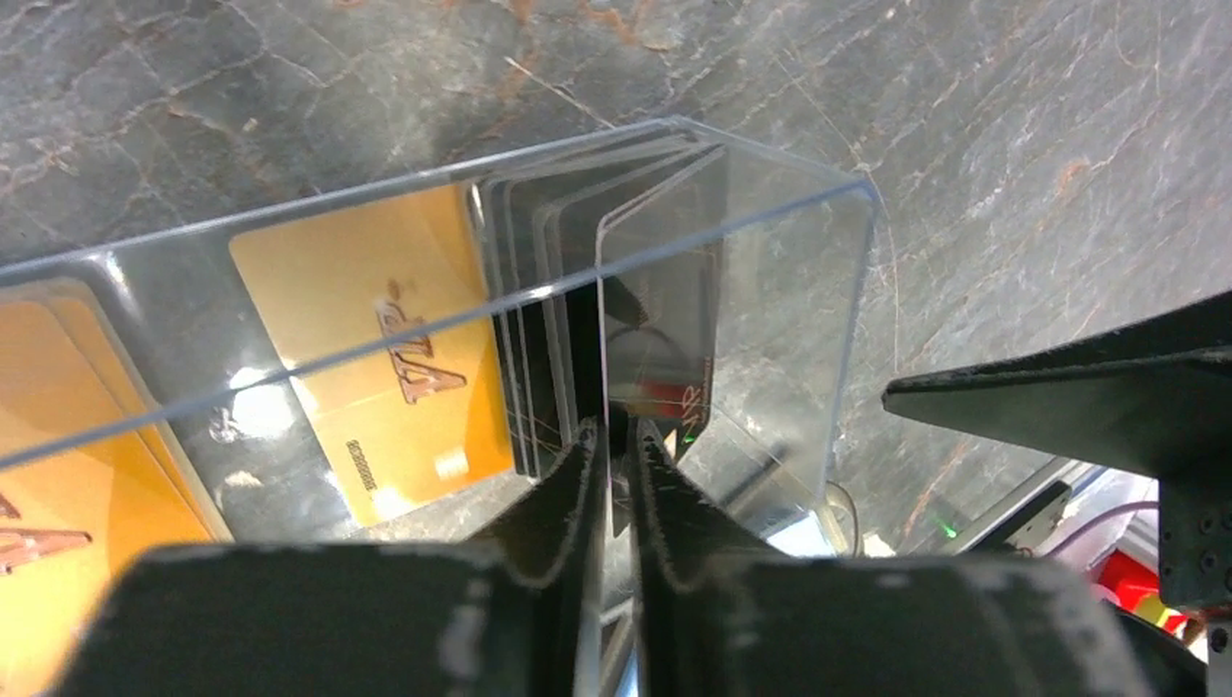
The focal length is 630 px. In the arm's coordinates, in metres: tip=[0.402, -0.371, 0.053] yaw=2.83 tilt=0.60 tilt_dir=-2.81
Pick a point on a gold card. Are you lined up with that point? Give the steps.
Gold card: pixel (361, 272)
Going straight down, the gripper lands at: (606, 416)
Gap right in the picture ≈ -0.045 m
Gap up in the picture ≈ 0.035 m
Picture right, in the arm's axes = (cos(yaw), sin(yaw)) = (cos(2.83), sin(2.83)) = (-0.952, 0.307)
Picture up, in the arm's axes = (-sin(yaw), cos(yaw)) = (-0.307, -0.952)
Move = gap right * picture right + gap up * picture up = -0.045 * (-0.952, 0.307) + 0.035 * (-0.307, -0.952) = (0.032, -0.047) m
Target = tip + move = (0.402, -0.371) + (0.032, -0.047) = (0.434, -0.418) m
Distance to move = sqrt(0.032^2 + (-0.047)^2) = 0.057 m
Lined up (within 0.02 m)? 0.057 >= 0.02, so no
